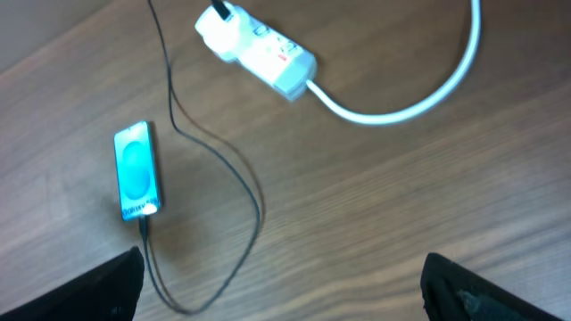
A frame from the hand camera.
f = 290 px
To guide a person at the camera from the white adapter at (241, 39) to the phone, do I say go right or left?
left

Would a block dropped immediately to the image-left of the phone crowd the space between the phone and the white adapter?
no

If this photo were flipped upside down, would the white adapter appear below the phone?
yes

